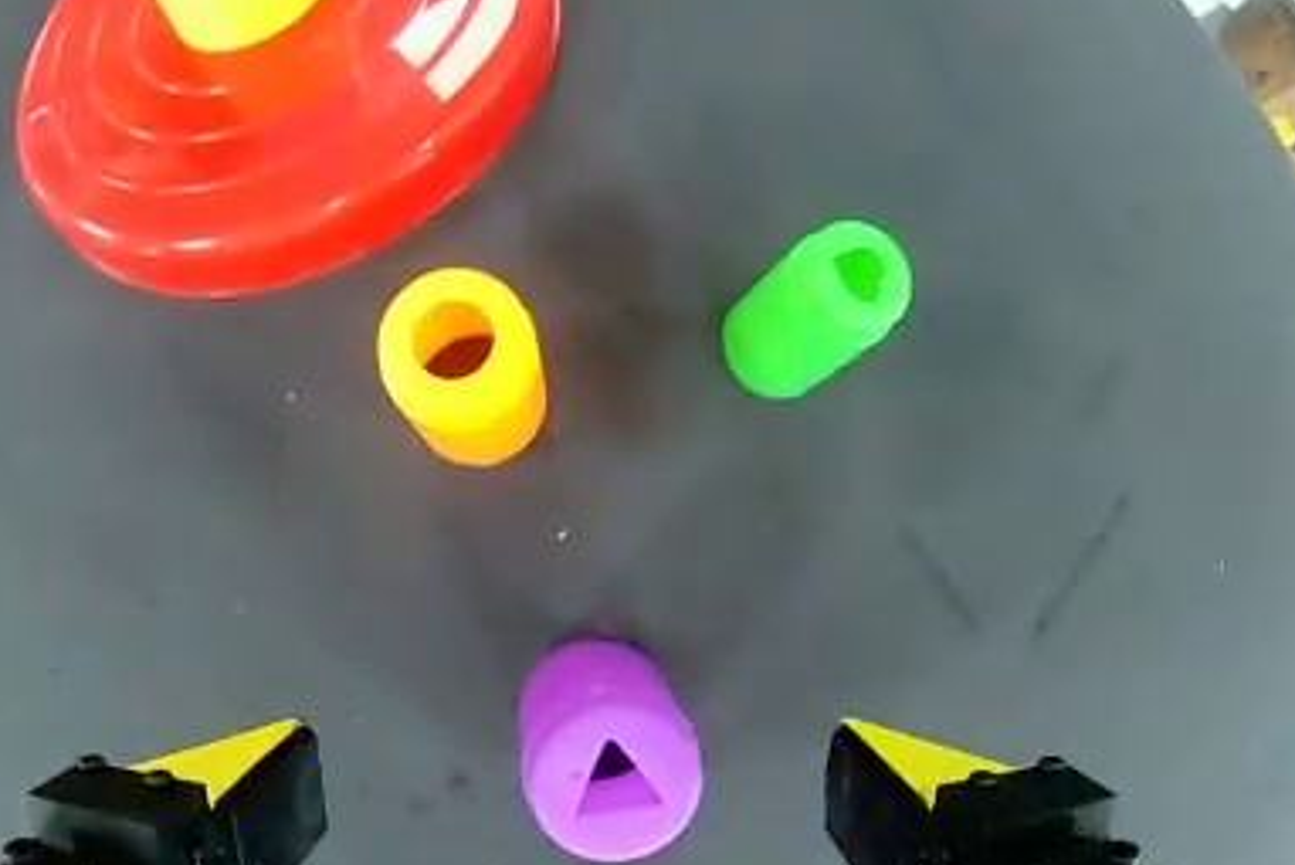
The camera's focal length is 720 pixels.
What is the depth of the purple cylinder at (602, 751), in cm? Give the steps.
Physical size ≈ 3.0 cm
Opposite edges: (523, 751), (700, 751)
Size in pixels = 700 - 523 = 177 px
Distance from the camera = focal length · physical size / size in pixels = 720 · 3.0 / 177 = 12.2 cm
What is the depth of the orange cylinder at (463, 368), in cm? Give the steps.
Physical size ≈ 2.7 cm
Opposite edges: (385, 382), (542, 354)
Size in pixels = √((542 - 385)² + (382 - 354)²) = 159 px
Distance from the camera = focal length · physical size / size in pixels = 720 · 2.7 / 159 = 12.2 cm
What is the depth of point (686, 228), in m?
0.18
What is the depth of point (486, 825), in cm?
16.4
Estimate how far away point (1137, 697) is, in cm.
18.1
